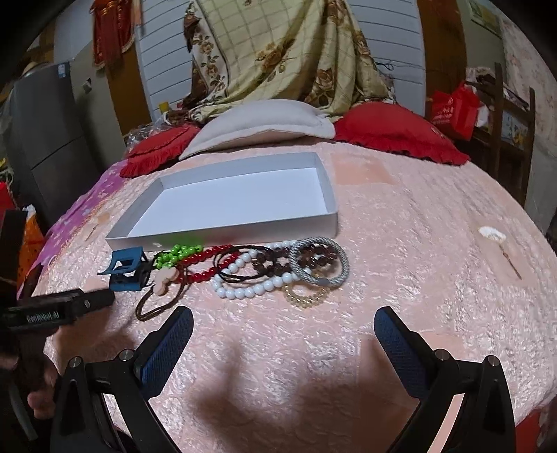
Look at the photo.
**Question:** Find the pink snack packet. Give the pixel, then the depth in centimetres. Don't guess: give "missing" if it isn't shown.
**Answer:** missing

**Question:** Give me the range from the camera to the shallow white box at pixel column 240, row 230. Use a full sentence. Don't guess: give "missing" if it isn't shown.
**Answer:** In this image, the depth of the shallow white box at pixel column 240, row 230 is roughly 22.9 cm.

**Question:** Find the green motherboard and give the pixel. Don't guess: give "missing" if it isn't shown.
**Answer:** missing

